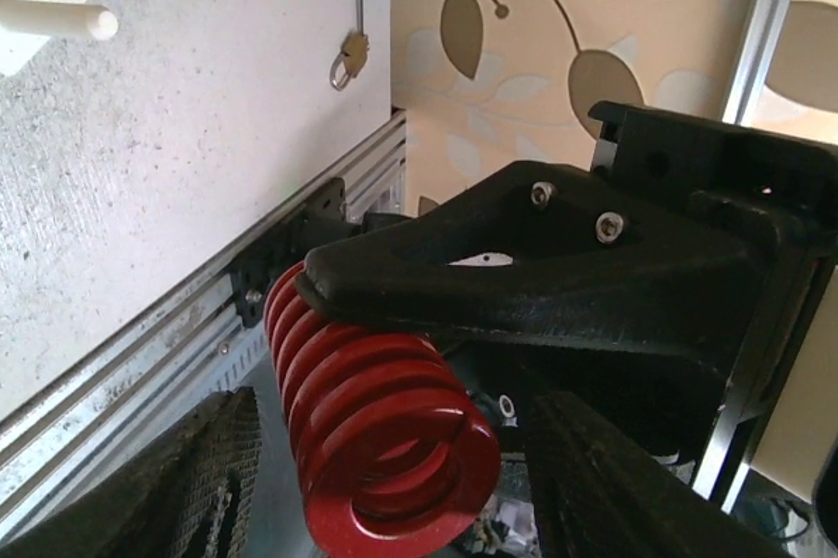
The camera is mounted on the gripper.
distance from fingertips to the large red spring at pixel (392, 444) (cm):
1.5
